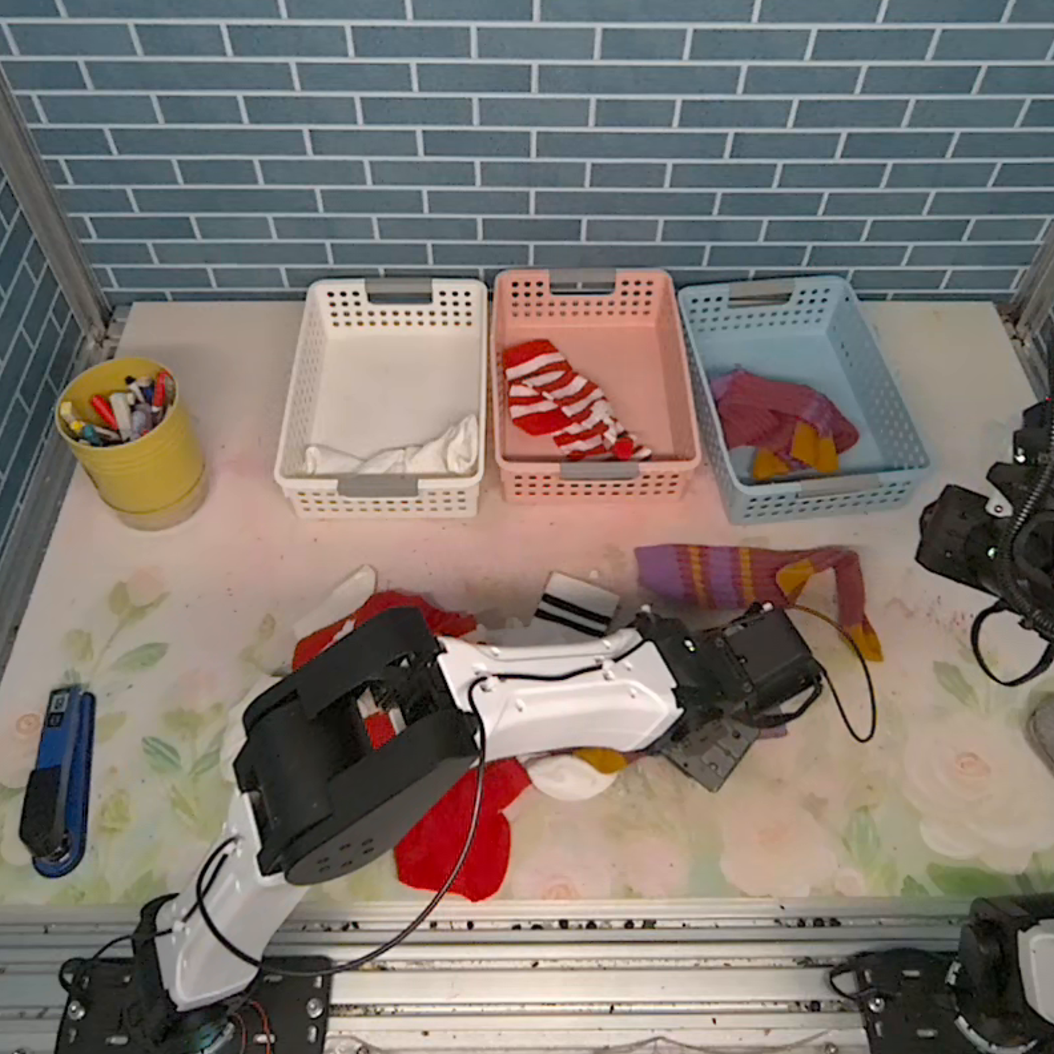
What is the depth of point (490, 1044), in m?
0.742
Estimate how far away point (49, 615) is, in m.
0.976
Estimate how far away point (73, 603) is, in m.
0.983
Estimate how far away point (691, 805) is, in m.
0.858
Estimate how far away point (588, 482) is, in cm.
103.5
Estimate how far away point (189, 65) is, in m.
1.009
